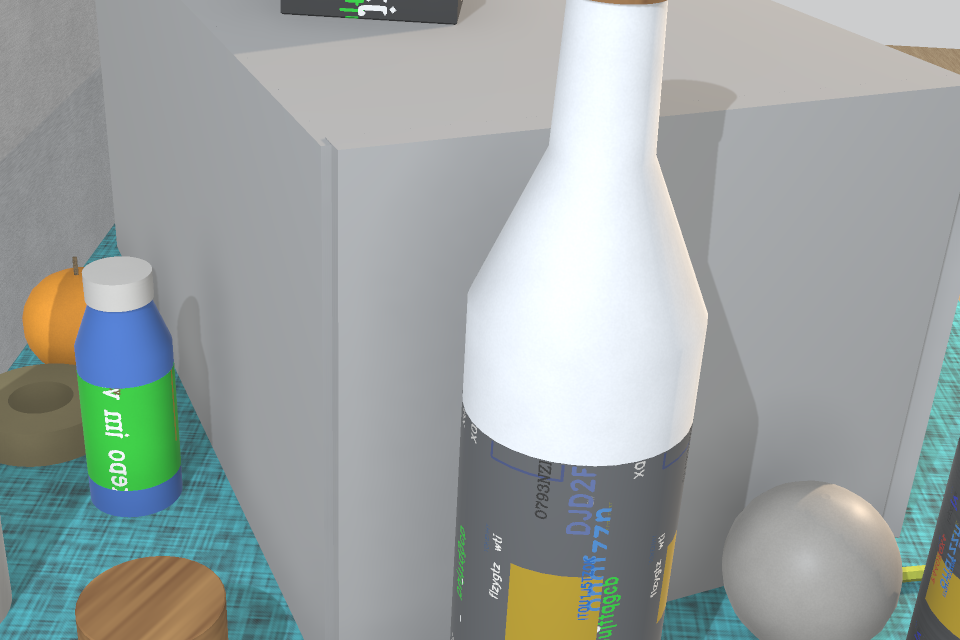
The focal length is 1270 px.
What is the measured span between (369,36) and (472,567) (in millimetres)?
226

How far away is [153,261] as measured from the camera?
2.408 feet

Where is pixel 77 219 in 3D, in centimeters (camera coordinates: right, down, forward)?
(-48.7, -12.2, 153.6)

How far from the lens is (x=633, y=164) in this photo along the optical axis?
36.6cm

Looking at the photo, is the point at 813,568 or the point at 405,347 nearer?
the point at 405,347

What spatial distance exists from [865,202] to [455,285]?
177 millimetres

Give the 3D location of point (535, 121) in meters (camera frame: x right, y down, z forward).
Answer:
(0.019, -0.068, 0.433)

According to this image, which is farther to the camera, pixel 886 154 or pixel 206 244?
pixel 206 244

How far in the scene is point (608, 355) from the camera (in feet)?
1.207

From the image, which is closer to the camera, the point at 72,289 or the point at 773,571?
the point at 773,571

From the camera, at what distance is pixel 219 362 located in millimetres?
603

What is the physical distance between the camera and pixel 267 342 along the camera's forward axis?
50.8 cm

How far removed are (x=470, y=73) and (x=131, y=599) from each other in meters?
0.231

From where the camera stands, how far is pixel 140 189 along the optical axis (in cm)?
73.8

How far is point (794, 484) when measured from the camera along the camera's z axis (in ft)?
1.725

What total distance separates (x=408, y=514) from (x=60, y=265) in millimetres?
1117

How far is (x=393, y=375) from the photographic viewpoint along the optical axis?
44.6cm

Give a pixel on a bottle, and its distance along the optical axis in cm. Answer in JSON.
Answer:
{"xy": [127, 391], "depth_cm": 56.6}
